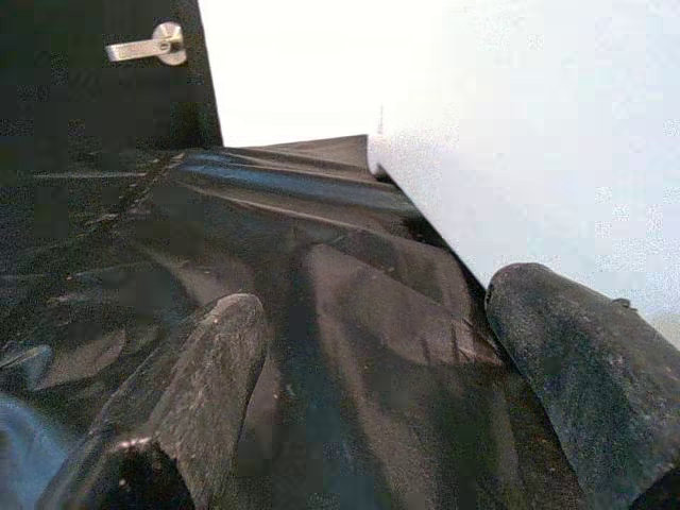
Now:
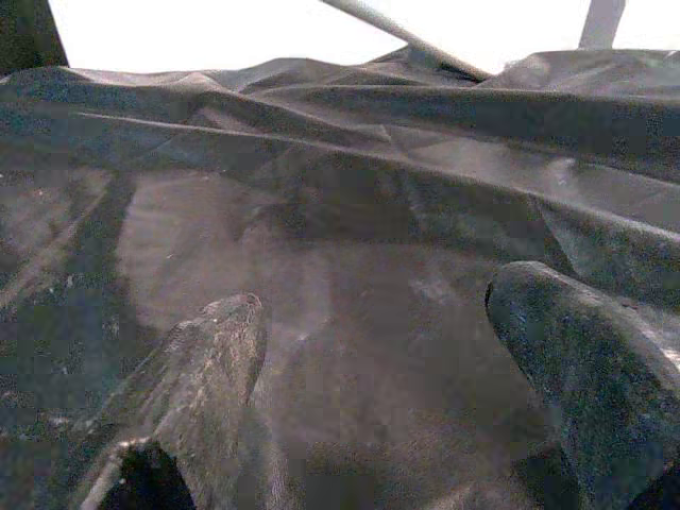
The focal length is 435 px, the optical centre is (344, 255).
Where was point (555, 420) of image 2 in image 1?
on the gripper
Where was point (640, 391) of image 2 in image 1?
on the gripper
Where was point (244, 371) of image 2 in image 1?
on the gripper
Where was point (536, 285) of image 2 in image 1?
on the gripper
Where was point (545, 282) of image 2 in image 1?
on the gripper
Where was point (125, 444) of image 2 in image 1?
on the gripper
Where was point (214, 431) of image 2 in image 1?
on the gripper
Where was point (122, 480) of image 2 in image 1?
on the gripper
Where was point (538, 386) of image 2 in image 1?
on the gripper
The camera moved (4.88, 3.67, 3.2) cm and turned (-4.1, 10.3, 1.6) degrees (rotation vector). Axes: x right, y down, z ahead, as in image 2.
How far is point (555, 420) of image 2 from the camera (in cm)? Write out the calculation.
In image 1: it moves with the camera, so can't triangulate
Depth by eye ≈ 7.9 cm
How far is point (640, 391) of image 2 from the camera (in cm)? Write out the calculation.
In image 1: it moves with the camera, so can't triangulate
Depth by eye ≈ 6.2 cm
